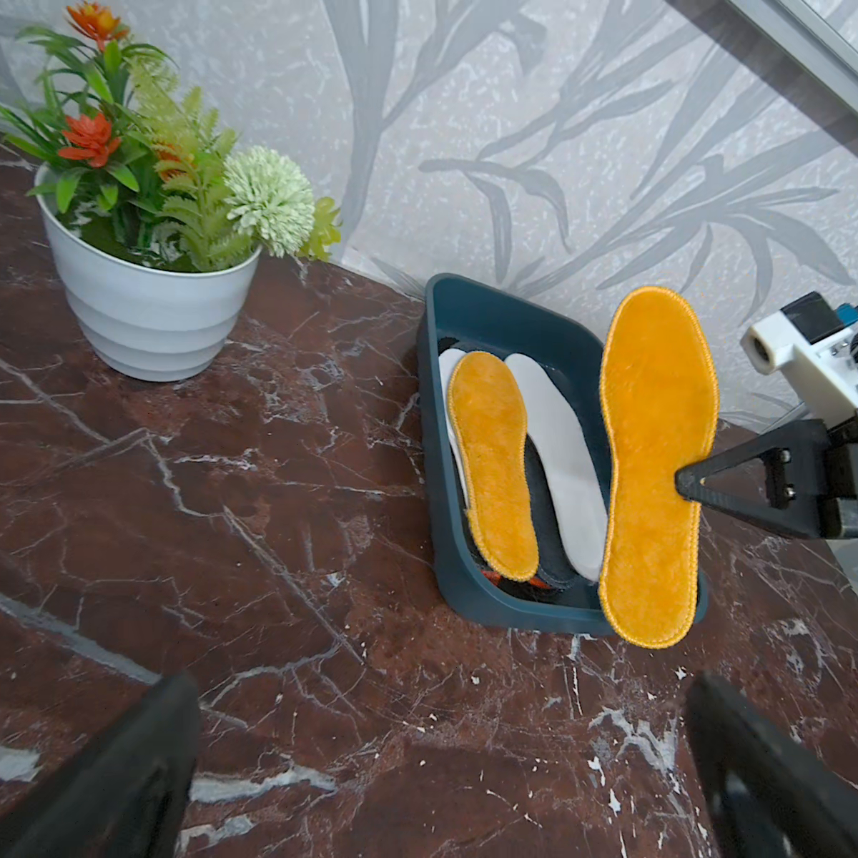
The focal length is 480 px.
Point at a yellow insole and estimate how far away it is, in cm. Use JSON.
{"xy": [657, 355], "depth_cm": 34.8}
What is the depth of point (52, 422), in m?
0.319
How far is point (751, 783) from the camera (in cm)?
7.4
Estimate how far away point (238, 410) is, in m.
0.390
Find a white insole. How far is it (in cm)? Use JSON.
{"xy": [552, 421], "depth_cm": 48.7}
